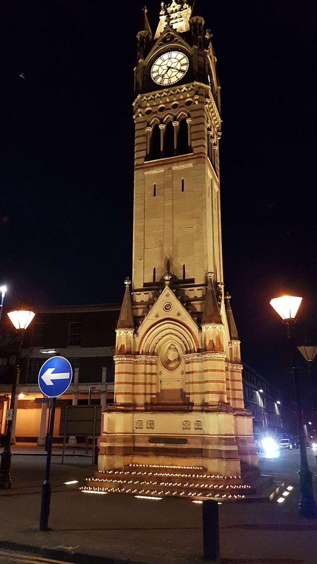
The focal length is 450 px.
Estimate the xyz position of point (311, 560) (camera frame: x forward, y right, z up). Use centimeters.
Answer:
(873, 291, -529)

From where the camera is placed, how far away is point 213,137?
90.5 ft

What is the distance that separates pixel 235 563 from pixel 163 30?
28.2 metres

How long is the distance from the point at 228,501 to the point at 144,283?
10818 millimetres

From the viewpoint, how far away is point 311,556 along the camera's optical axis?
9.01 metres

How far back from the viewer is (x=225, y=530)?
11277mm

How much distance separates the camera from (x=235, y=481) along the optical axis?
18.1 m

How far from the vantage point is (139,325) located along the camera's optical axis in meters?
22.2

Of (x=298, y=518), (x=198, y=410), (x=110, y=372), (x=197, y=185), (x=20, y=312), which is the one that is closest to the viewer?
(x=298, y=518)

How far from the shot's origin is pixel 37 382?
4551 centimetres

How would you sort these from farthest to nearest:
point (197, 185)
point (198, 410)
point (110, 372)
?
point (110, 372)
point (197, 185)
point (198, 410)

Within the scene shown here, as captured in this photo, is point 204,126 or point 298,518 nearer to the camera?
point 298,518

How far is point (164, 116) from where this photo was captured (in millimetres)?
25884

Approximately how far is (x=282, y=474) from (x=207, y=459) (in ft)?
31.7

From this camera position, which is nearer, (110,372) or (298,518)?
(298,518)

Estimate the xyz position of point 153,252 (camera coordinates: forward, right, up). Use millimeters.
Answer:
(23493, -236, 1515)

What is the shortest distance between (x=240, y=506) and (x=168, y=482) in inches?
158

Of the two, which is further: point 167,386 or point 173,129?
point 173,129

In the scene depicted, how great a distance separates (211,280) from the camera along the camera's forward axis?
21672 millimetres

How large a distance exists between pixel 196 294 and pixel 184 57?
14722 millimetres

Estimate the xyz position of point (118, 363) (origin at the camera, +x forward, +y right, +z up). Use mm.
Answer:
(21703, -1928, -3874)

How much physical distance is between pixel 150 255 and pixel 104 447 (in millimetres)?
9534

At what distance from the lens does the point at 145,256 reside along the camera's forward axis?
77.4 feet
